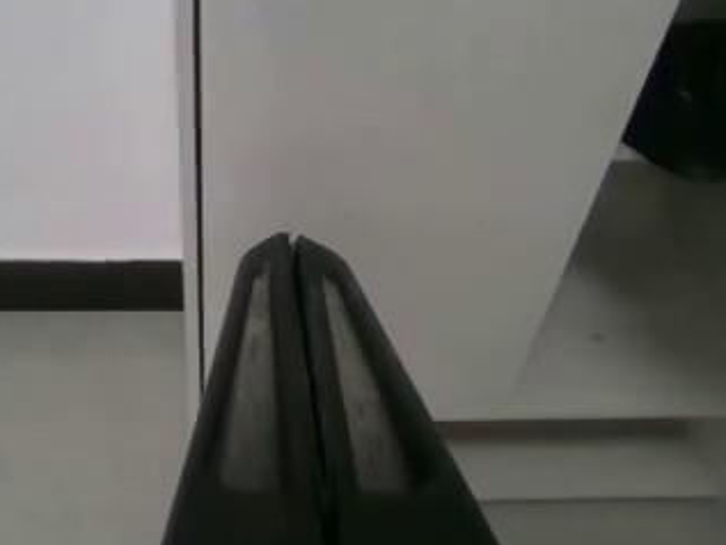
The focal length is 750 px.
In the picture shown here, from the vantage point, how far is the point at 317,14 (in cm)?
34.5

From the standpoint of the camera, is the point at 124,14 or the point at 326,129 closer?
the point at 326,129

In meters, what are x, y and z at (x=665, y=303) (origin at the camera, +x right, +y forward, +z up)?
(0.257, 0.707, -0.028)

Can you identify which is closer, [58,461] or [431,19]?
[431,19]

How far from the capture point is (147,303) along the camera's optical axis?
770 millimetres

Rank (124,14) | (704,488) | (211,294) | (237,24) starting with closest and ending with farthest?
(237,24) → (211,294) → (124,14) → (704,488)

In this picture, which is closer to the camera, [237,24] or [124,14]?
[237,24]

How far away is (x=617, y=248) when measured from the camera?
0.756m

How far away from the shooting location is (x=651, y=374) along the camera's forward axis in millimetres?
645

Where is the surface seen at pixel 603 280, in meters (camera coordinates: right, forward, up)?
(0.209, 0.717, -0.008)

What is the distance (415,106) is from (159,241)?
1.369ft

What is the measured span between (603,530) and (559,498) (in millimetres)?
43

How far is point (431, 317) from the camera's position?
0.497 metres

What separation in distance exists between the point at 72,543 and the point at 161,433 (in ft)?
0.419

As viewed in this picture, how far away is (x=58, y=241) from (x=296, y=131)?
424 millimetres

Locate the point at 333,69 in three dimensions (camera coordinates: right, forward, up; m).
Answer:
(-0.016, 0.365, 0.097)

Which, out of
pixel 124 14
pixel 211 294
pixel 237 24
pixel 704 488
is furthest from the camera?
pixel 704 488

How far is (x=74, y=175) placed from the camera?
668 mm

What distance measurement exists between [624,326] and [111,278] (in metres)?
0.479

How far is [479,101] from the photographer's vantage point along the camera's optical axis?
396 millimetres

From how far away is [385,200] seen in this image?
42.5 cm

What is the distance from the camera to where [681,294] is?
28.24 inches

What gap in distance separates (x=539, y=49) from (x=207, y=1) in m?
0.162
